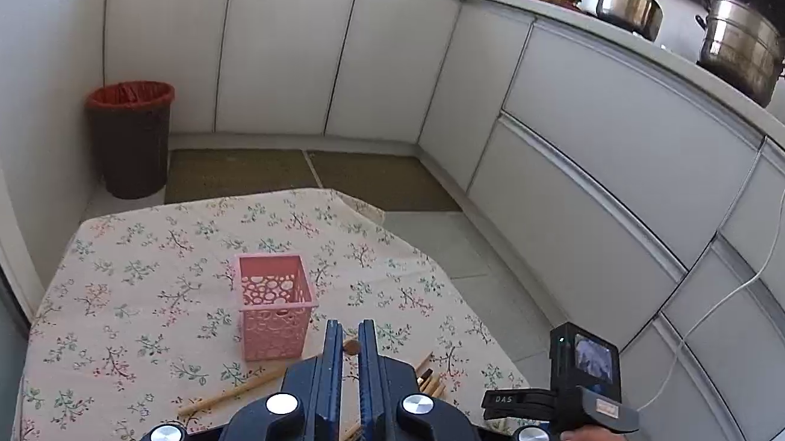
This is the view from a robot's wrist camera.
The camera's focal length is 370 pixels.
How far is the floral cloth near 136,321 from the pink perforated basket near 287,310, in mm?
Approximately 209 mm.
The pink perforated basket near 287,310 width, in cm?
Just about 7.3 cm.
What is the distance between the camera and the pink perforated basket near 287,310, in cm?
Its depth is about 34.7 cm.
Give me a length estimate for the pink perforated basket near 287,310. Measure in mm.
About 116 mm.
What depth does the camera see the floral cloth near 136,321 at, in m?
Its depth is about 0.392 m.
